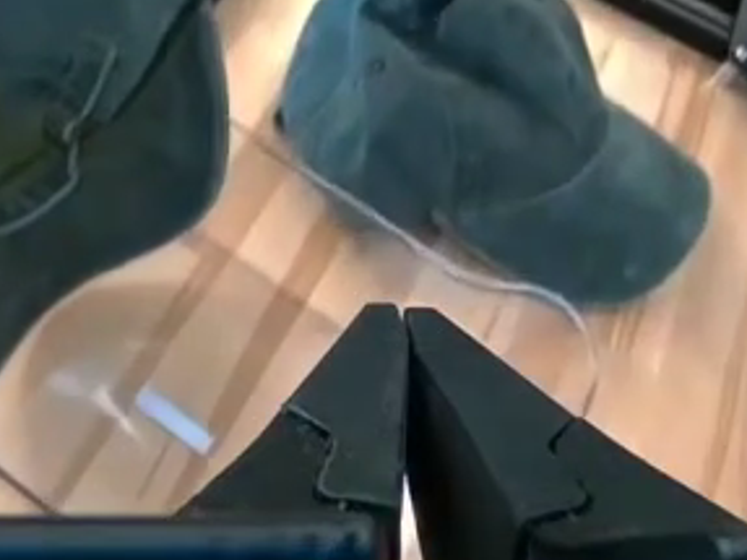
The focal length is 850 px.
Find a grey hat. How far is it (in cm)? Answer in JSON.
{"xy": [456, 123], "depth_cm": 41.2}
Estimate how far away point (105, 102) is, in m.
0.325
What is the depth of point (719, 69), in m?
0.589
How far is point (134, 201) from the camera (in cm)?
37.2
